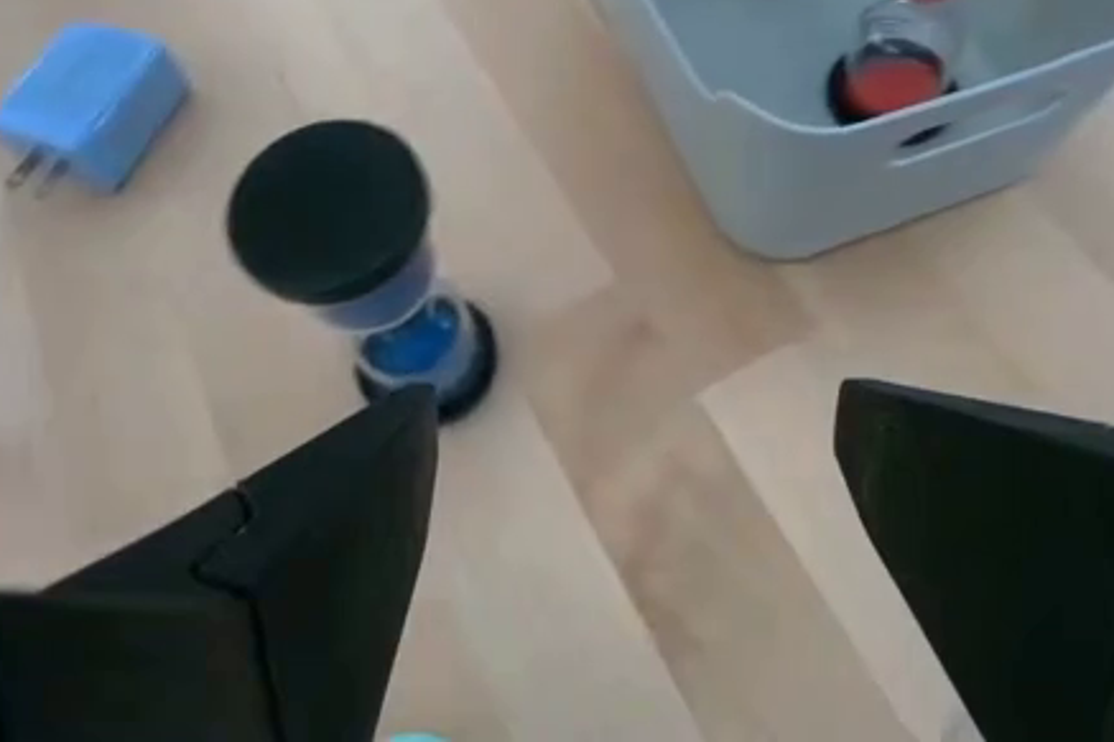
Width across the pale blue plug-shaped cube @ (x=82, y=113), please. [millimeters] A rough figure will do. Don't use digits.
forty-nine millimetres

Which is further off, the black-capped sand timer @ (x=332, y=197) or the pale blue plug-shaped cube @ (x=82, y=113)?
the pale blue plug-shaped cube

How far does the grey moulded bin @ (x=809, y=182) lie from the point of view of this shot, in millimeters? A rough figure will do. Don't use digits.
two hundred thirty-five millimetres

